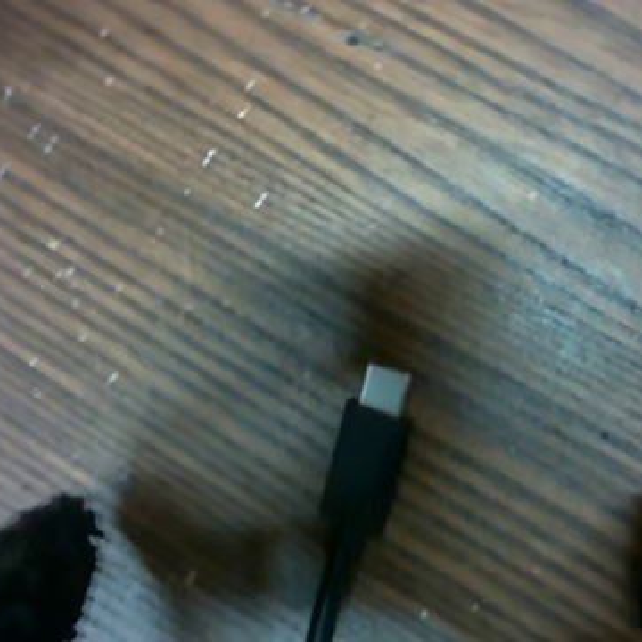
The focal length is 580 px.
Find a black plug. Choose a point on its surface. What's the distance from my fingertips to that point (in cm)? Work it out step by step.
Where the fingertips would meet: pixel (377, 530), depth ≈ 9.5 cm
Black plug: pixel (370, 452), depth ≈ 9.9 cm
Forward = object depth - fingertip depth = 9.9 - 9.5 = 0.4 cm
Right of the fingertips ≈ -0.1 cm
Down from the fingertips ≈ -1.2 cm
Total distance = sqrt(forward^2 + right^2 + down^2) = sqrt(0.4^2 + (-0.1)^2 + (-1.2)^2) = 1.3 cm
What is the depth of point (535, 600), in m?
0.10
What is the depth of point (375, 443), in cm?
9.9
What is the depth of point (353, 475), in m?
0.10
